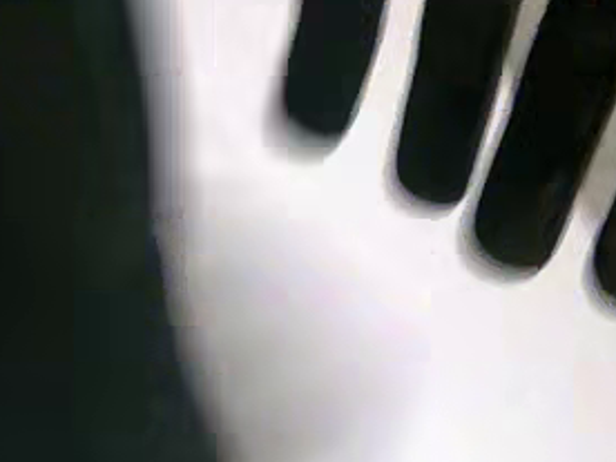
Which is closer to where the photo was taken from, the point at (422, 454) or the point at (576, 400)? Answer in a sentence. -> Comparing the point at (422, 454) with the point at (576, 400), the nearer to the camera is the point at (422, 454).
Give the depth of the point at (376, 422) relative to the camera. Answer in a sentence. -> From the lens, the point at (376, 422) is about 33.7 cm away.
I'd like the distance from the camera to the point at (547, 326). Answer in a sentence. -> The estimated depth of the point at (547, 326) from the camera is 45.1 cm.
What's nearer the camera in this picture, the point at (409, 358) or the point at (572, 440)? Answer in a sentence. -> Of the point at (409, 358) and the point at (572, 440), the shallower in depth is the point at (409, 358).
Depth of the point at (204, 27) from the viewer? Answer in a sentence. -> Along the camera's viewing axis, the point at (204, 27) is 35.9 cm out.
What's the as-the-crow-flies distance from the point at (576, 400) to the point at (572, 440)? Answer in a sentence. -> The vector from the point at (576, 400) to the point at (572, 440) has a length of 2.6 cm.
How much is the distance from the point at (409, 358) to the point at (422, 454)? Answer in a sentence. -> Measured in 3D, the distance from the point at (409, 358) to the point at (422, 454) is 4.1 cm.
